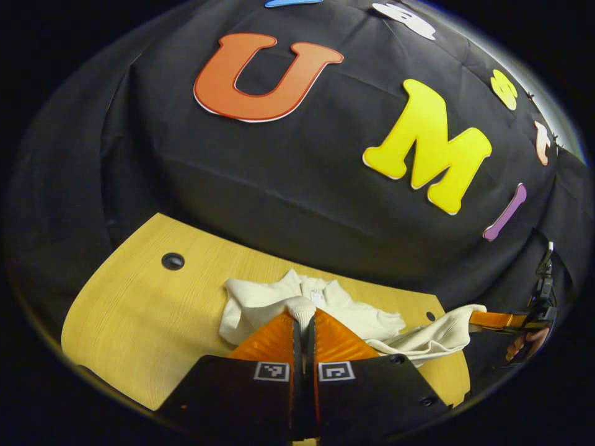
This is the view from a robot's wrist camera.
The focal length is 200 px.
Measured in 3D, the distance from the surface at [231, 306] to the surface at [209, 231] is eleven inches.
Of the two, the surface at [304, 100] and the surface at [209, 231], the farther is the surface at [209, 231].
Measured from the camera, the surface at [231, 306] is thirteen inches away.
